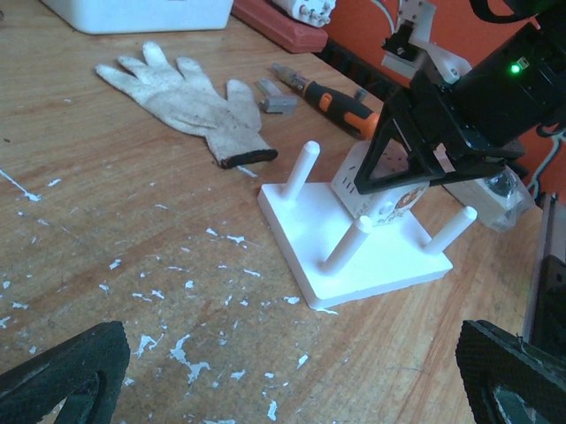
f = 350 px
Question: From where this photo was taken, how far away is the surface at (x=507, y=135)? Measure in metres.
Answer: 0.218

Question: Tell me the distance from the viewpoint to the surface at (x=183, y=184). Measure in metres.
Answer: 0.296

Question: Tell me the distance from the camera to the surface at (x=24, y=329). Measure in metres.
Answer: 0.181

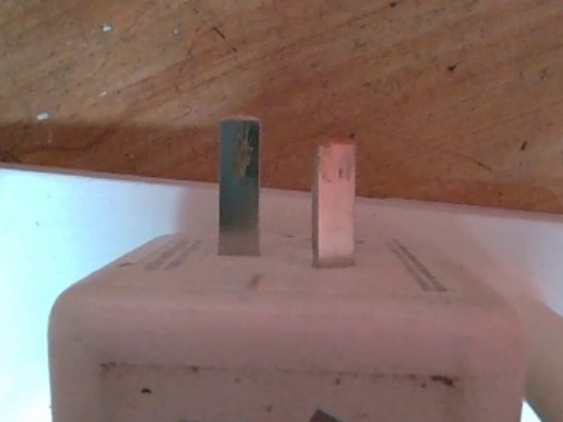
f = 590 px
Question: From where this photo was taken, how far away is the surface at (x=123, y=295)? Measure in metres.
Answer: 0.065

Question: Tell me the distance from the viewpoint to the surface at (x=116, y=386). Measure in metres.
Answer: 0.063

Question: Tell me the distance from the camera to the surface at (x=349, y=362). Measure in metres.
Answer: 0.062

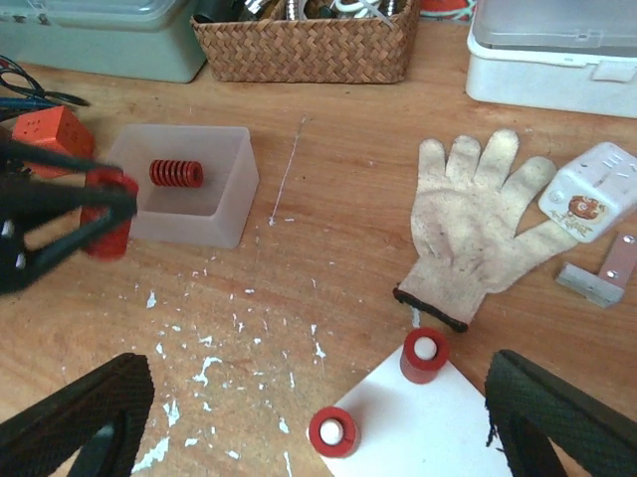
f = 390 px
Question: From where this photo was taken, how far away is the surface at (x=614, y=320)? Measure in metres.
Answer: 0.309

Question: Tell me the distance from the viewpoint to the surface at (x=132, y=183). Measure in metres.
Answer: 0.241

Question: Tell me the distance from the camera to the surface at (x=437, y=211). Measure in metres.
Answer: 0.375

